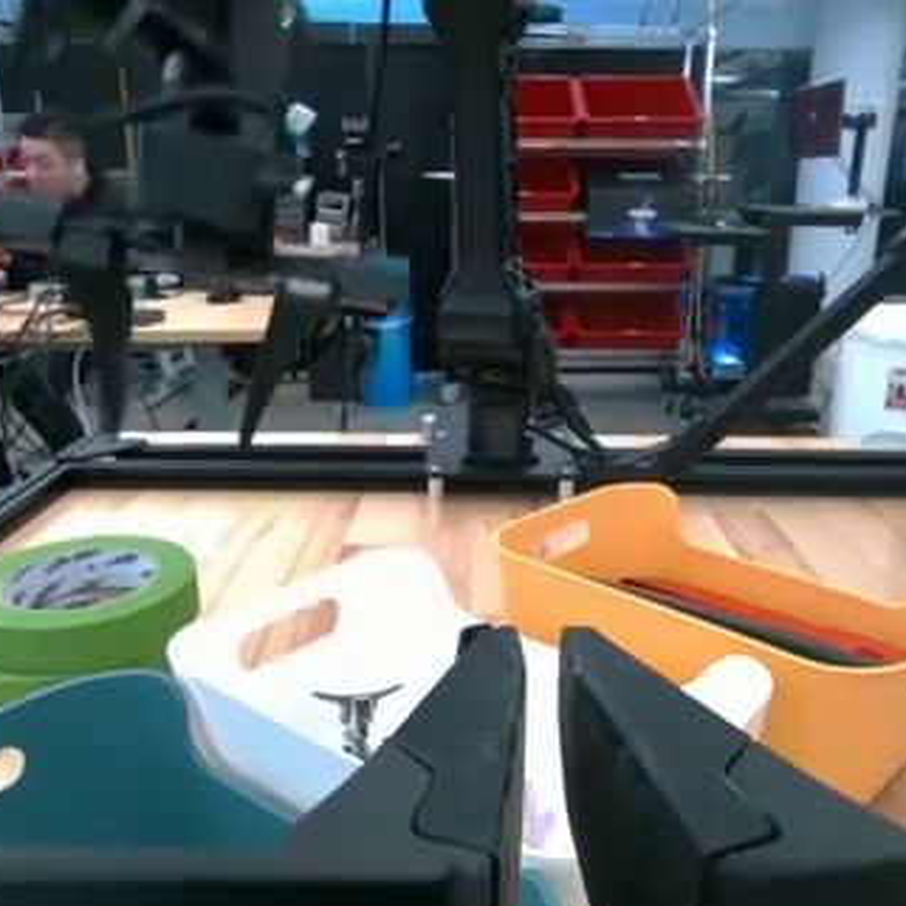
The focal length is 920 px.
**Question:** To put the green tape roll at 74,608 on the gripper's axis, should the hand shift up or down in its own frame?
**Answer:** You'd move down.

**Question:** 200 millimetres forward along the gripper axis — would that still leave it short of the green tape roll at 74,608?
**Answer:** Yes.

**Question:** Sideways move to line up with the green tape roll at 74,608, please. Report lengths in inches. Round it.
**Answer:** Just about 8 inches to the left.

